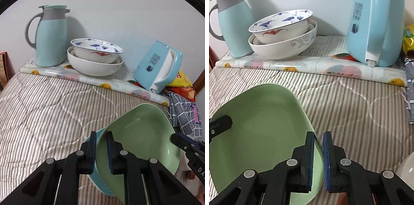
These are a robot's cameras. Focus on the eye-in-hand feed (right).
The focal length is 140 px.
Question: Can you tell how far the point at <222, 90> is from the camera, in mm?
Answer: It's 348 millimeters away.

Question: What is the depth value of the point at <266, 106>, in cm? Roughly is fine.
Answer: It's roughly 17 centimeters from the lens.

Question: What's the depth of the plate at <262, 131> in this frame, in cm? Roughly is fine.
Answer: I'd say 16 centimeters.

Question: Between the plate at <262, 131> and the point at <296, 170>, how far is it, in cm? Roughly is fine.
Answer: Best guess: 10 centimeters.

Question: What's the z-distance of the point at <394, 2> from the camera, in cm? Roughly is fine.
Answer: I'd say 17 centimeters.

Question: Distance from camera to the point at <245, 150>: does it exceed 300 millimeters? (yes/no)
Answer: No

